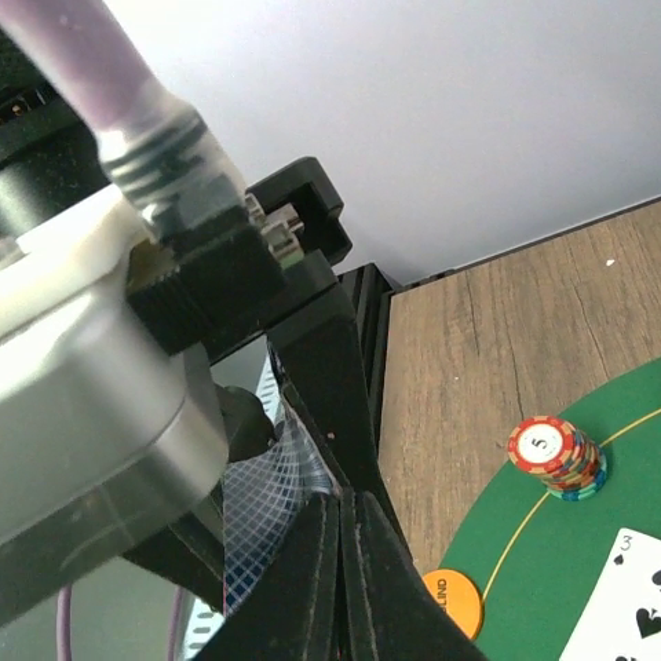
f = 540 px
gripper advance to level with the spade card at pixel (653, 592): 12cm
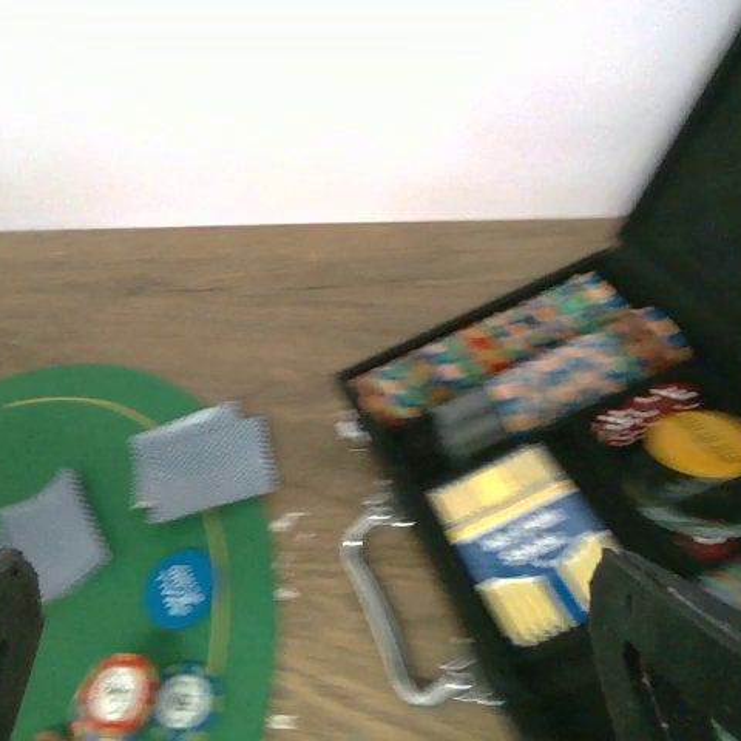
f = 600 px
gripper advance to level with the metal handle at pixel (457, 683): 12cm
